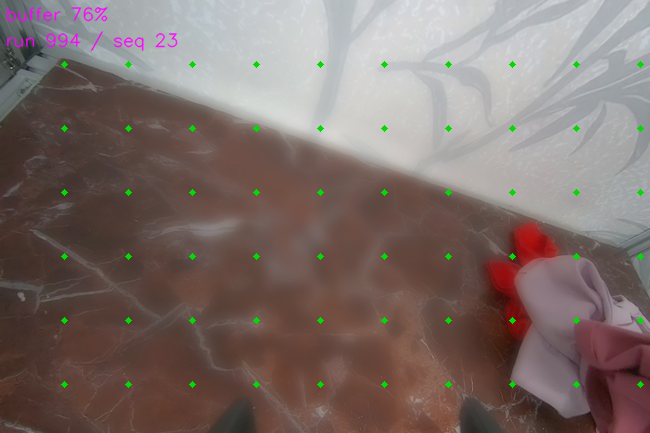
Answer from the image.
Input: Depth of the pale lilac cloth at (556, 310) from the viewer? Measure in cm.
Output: around 40.4 centimeters
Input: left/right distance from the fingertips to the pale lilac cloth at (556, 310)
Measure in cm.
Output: right: 26.0 centimeters
